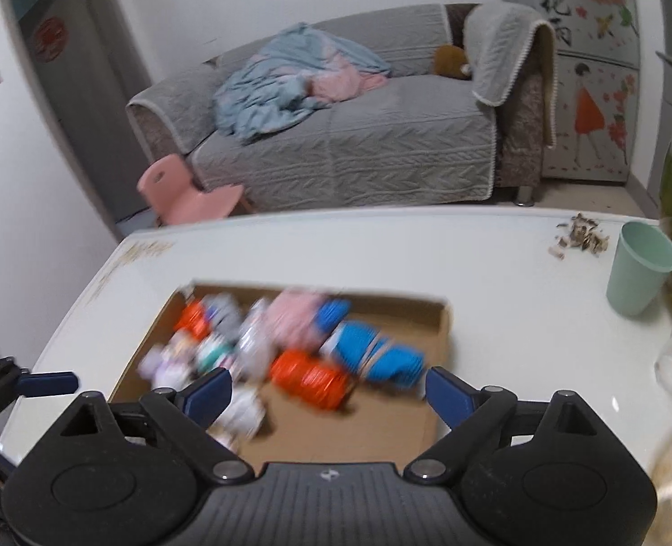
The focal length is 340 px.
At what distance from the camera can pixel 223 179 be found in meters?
1.263

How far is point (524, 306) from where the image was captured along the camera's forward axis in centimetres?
30.4

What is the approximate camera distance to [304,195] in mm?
1251

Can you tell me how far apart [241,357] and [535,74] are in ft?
3.606

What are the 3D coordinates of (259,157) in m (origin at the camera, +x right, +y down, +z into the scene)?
(-0.283, -0.434, 1.173)

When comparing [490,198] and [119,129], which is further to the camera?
[119,129]

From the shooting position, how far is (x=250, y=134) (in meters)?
1.138

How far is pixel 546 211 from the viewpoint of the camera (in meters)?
0.396

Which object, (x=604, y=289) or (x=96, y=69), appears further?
(x=96, y=69)

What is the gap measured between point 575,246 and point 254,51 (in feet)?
5.402

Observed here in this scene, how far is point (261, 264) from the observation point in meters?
0.454

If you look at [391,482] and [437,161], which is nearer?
[391,482]

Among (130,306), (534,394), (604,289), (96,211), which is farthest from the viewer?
(96,211)

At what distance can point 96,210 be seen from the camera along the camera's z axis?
4.264 ft

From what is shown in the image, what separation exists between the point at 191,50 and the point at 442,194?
1603 mm

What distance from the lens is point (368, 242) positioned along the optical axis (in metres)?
0.433

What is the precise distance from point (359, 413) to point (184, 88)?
151.3 cm

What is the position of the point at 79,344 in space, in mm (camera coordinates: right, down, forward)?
(-440, 115, 438)

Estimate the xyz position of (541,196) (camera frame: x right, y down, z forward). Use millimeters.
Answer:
(824, -321, 1134)

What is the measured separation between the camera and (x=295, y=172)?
3.907 ft

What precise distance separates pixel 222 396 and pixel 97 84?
2.327 m

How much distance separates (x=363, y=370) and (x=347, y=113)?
1.060 metres

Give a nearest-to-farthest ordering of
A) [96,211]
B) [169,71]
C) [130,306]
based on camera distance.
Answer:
[130,306] → [96,211] → [169,71]
